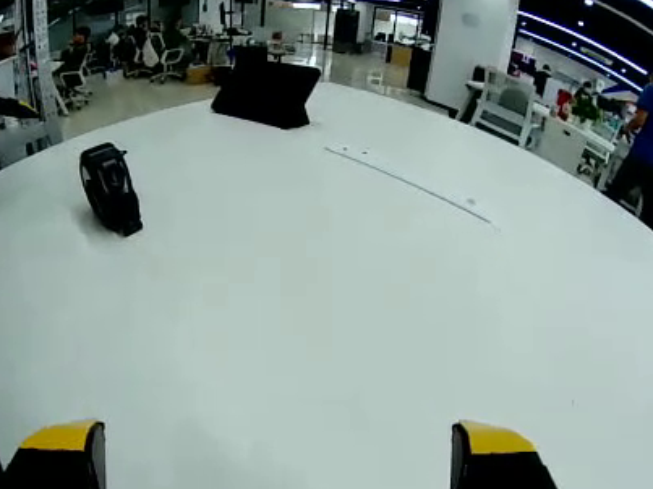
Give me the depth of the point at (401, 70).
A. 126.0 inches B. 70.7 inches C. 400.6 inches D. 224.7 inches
D.
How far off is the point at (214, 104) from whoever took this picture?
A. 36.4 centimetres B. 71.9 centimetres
B.
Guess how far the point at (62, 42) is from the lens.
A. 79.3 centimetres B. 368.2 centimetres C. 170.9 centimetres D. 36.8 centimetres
B.
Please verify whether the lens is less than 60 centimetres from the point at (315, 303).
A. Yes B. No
A.
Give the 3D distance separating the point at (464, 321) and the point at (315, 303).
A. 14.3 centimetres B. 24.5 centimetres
A.
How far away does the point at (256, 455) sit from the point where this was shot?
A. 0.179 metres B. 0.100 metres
A.
